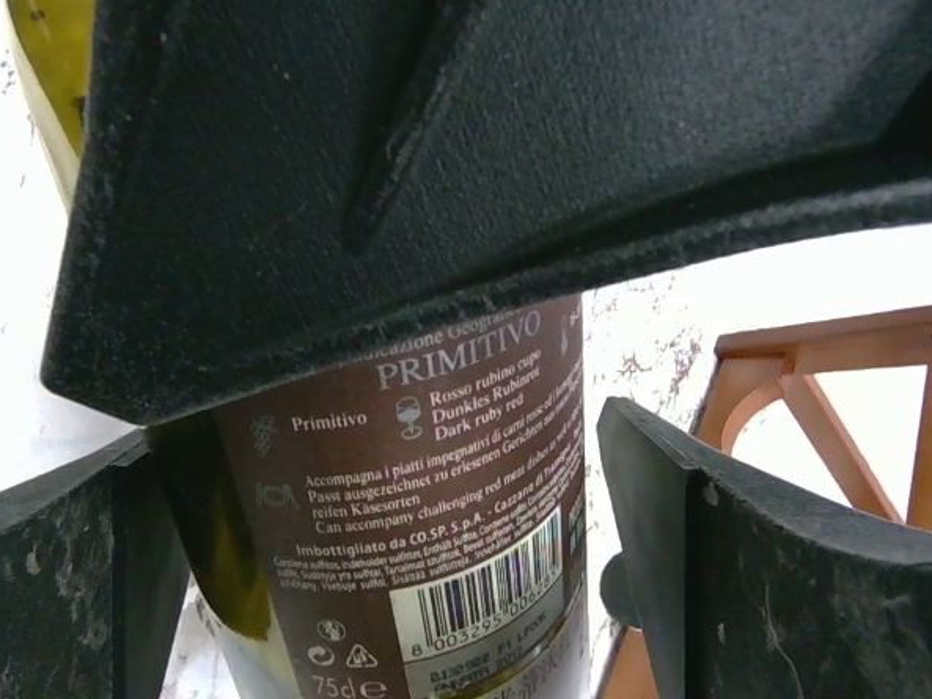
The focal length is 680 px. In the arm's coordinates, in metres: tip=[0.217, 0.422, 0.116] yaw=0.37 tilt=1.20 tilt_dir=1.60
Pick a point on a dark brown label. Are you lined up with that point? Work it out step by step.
Dark brown label: pixel (404, 456)
Where the gripper would land if lowered vertically: (221, 431)
Gap right in the picture: about -0.041 m (measured in the arm's xy plane; from this camera angle, the point appears right of the landing spot)
Gap up in the picture: about -0.010 m
Picture right, in the arm's axes = (cos(yaw), sin(yaw)) = (cos(0.37), sin(0.37)) = (0.932, 0.362)
Picture up, in the arm's axes = (-sin(yaw), cos(yaw)) = (-0.362, 0.932)
Move = gap right * picture right + gap up * picture up = -0.041 * (0.932, 0.362) + (-0.010) * (-0.362, 0.932) = (-0.035, -0.024) m
New position = tip + move = (0.217, 0.422) + (-0.035, -0.024) = (0.182, 0.398) m
Distance to move = sqrt((-0.035)^2 + (-0.024)^2) = 0.042 m
Lined up (within 0.02 m)? 0.042 >= 0.02, so no
